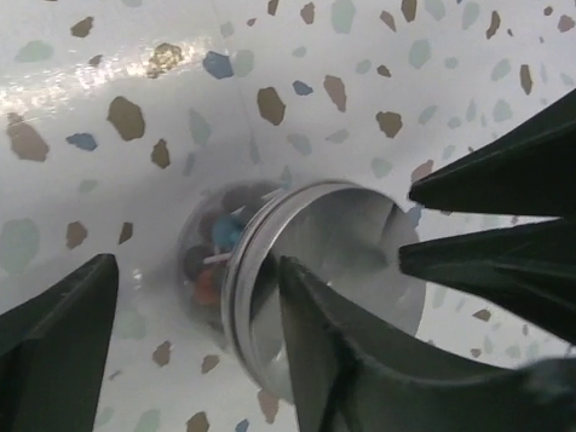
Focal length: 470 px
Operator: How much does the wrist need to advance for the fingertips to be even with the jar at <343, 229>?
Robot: Still 0.018 m.
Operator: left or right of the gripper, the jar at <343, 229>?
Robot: The answer is right.
